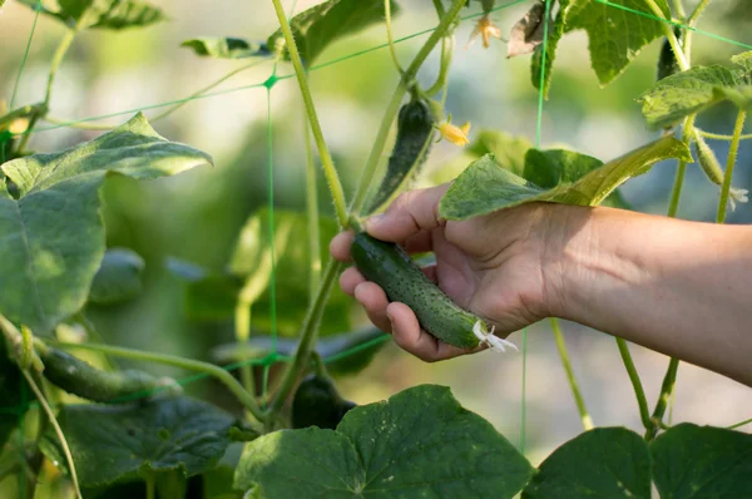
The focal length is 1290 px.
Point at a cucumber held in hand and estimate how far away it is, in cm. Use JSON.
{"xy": [420, 295], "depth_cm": 73.3}
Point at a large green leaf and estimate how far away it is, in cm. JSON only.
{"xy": [582, 189], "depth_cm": 69.8}
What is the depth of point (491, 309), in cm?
74.4
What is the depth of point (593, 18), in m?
0.82
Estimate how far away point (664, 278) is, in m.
0.67
